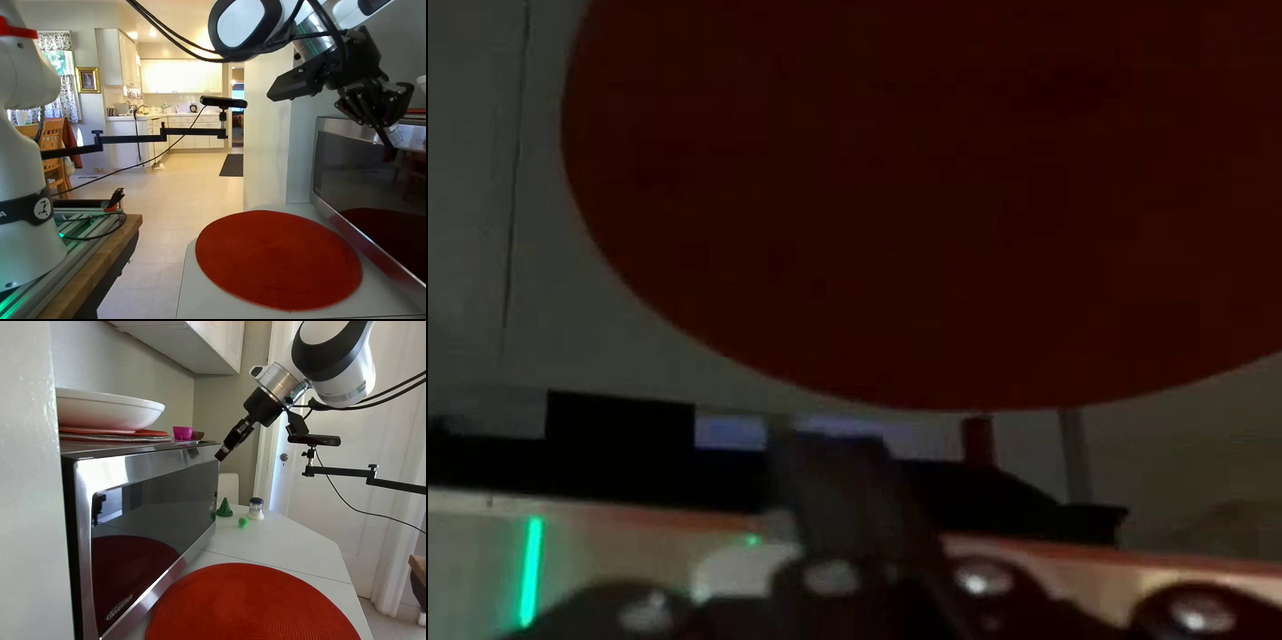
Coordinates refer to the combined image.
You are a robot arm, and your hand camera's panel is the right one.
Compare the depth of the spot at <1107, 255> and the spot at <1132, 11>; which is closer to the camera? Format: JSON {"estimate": "spot at <1107, 255>"}
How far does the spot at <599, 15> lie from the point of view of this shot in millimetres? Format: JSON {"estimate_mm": 278}
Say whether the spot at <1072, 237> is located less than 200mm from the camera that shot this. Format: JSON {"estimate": false}
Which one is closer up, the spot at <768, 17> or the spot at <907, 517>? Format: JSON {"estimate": "spot at <907, 517>"}
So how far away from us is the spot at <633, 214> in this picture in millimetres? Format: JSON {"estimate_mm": 249}
